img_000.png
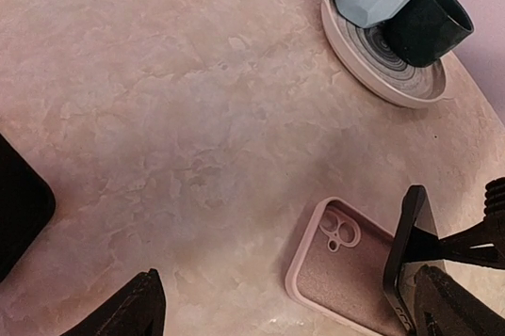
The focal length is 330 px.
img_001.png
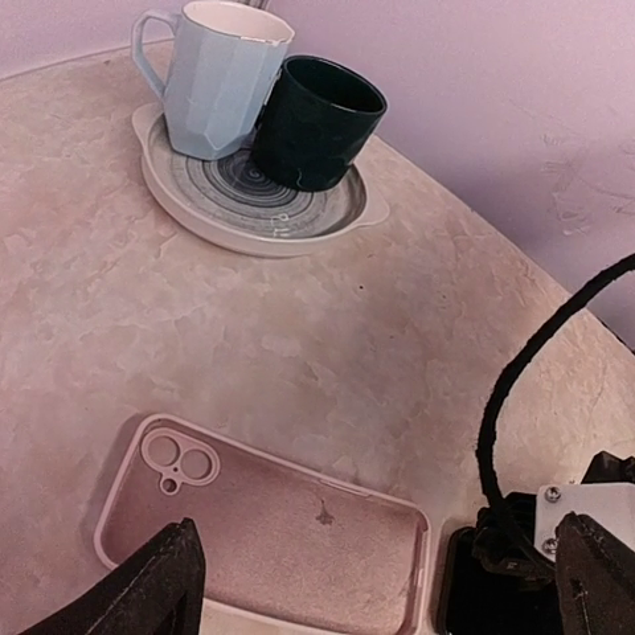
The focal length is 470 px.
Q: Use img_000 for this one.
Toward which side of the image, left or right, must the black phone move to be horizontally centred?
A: left
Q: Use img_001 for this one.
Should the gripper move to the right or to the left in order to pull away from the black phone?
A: left
